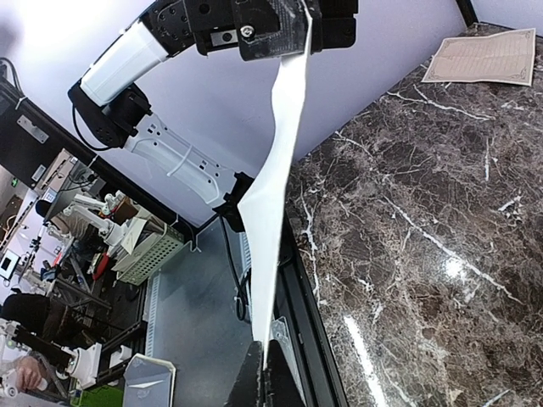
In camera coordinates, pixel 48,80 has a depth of 20.2 in.
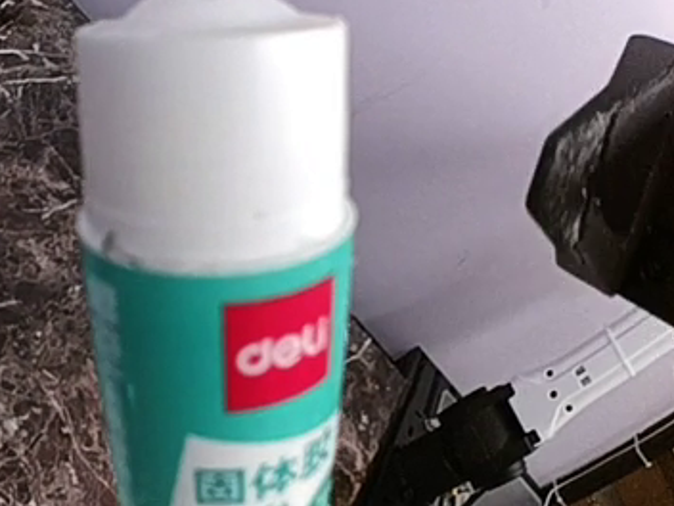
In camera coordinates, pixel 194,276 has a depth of 1.8 in.
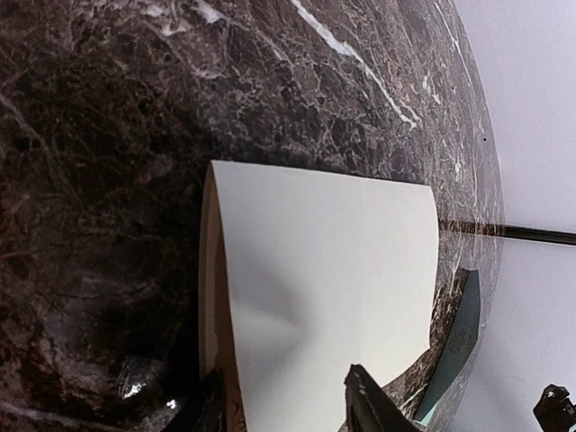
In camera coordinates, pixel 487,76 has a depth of 16.4 in.
